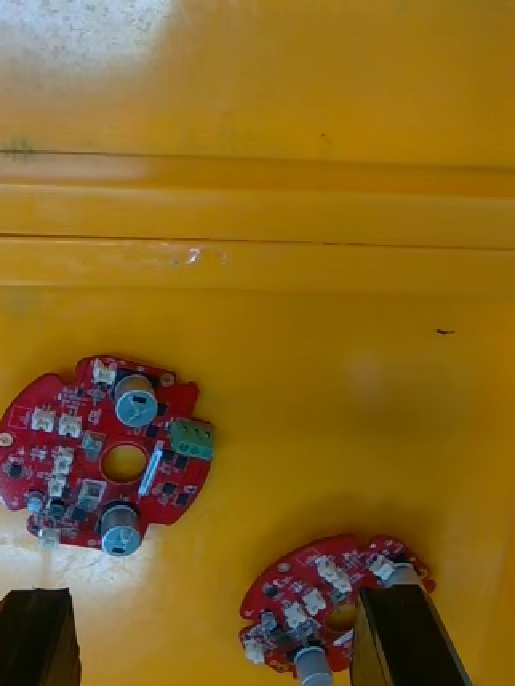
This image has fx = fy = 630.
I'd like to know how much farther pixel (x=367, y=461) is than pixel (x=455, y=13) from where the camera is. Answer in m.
Around 0.061 m deeper.

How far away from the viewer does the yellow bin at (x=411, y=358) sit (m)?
About 0.274 m.

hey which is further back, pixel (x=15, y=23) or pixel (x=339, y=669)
Pixel (x=339, y=669), it's more distant.

